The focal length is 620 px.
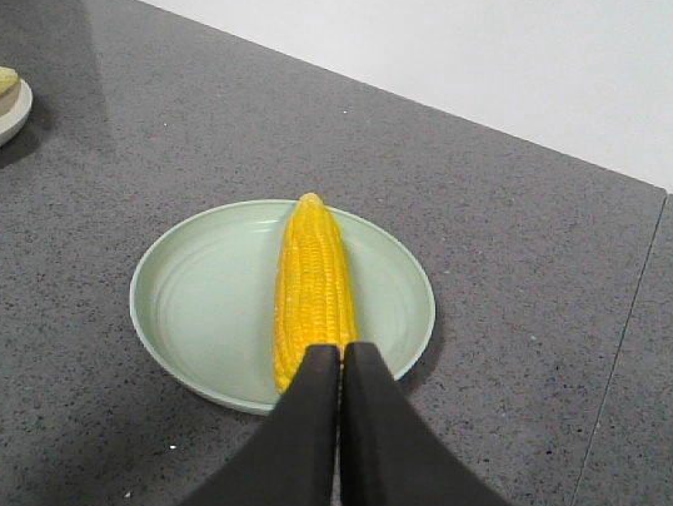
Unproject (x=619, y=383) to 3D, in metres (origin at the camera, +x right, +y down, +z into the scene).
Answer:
(0.174, 0.080, 0.383)

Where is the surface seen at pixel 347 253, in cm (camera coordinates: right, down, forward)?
(0.7, 0.1, 44.6)

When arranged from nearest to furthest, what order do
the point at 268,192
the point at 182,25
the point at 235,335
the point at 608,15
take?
1. the point at 235,335
2. the point at 268,192
3. the point at 608,15
4. the point at 182,25

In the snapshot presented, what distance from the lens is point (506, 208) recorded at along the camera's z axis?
533mm

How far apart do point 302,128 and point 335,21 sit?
183 mm

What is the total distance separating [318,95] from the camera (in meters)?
0.688

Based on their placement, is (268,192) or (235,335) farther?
(268,192)

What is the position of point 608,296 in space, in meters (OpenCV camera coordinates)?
(0.198, 0.031, 0.451)

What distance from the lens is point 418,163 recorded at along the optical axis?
0.583m

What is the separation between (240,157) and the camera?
0.561m

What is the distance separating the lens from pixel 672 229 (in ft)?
1.743

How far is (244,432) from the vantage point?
1.076 ft

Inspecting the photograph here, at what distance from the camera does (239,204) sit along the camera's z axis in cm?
46.6

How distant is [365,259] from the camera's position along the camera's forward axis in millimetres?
443

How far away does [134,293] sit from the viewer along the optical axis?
36.7 centimetres

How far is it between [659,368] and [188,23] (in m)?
0.699

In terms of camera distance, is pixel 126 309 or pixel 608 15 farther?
pixel 608 15

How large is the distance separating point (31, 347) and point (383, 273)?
22.2 centimetres

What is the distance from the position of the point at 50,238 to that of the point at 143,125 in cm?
18.7

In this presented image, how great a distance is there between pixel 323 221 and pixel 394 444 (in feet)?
1.136

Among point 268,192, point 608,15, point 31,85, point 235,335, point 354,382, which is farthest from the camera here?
point 31,85

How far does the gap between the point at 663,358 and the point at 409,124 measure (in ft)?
1.143

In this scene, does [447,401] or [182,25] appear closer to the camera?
[447,401]
